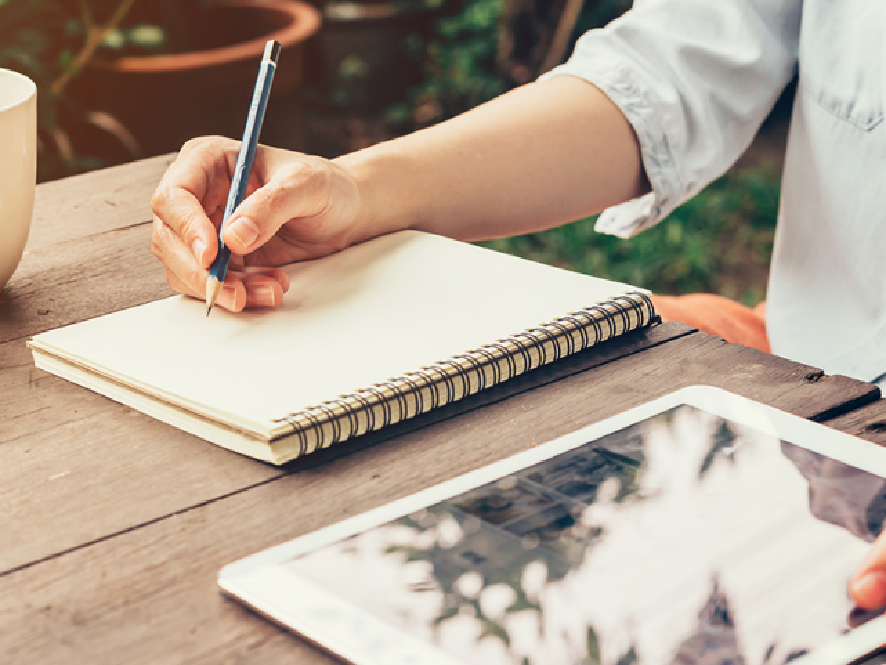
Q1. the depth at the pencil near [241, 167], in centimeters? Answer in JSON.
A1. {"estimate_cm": 64.1}

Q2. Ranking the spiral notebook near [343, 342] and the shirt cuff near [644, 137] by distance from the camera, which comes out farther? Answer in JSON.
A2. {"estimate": "shirt cuff"}

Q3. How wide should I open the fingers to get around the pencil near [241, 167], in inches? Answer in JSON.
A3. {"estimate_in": 0.2}

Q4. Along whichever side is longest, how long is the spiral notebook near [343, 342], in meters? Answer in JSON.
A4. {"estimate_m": 0.221}

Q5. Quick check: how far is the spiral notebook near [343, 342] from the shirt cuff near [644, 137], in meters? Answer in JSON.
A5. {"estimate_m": 0.239}

